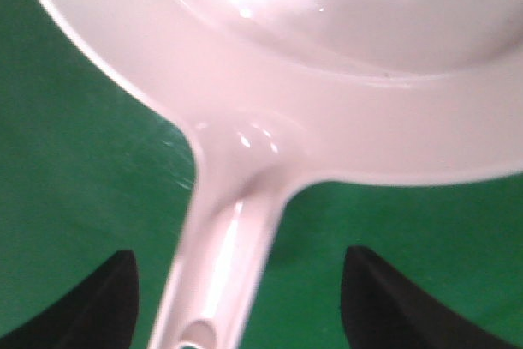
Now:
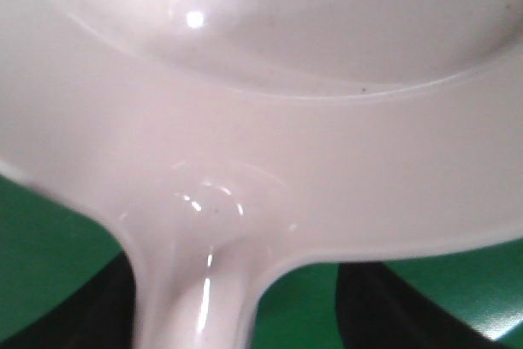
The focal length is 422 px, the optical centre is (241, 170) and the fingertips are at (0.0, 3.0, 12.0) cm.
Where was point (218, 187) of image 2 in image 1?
[262, 130]
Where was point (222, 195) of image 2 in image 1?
[263, 135]
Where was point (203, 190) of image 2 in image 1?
[251, 130]
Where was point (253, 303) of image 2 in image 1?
[276, 208]
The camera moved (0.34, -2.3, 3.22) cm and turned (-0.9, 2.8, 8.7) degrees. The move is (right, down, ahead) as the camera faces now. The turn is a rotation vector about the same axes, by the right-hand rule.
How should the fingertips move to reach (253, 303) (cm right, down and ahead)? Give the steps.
Same point in image 1: (276, 208)
Lens distortion: small
Without the rotation = (276, 208) rotated by (0.9, -2.8, -8.7) degrees = (260, 197)
Parallax in y = 197 − 303 = -106 px
Pixels from centre = 197 − 170 = 27 px
Depth = (focal length × move down − pixels from centre × move ahead) ÷ parallax = (422 × (-2.3) − 27 × 3.22) ÷ (-106) = (-970.6 − 86.94) ÷ (-106) = -1057.54 ÷ (-106) = 10.0 cm
Right of the camera = (x − centre x) × depth ÷ focal length = (253 − 241) × 10.0 ÷ 422 = 0.3 cm
Down from the camera = (y − centre y) × depth ÷ focal length = (303 − 170) × 10.0 ÷ 422 = 3.2 cm
Offset = (right, down, depth) − fingertips = (0.3, 3.2, 10.0) − (0.0, 3.0, 12.0) = (0.3, 0.2, -2.0) cm
Would closing now pinch that exact spot? yes
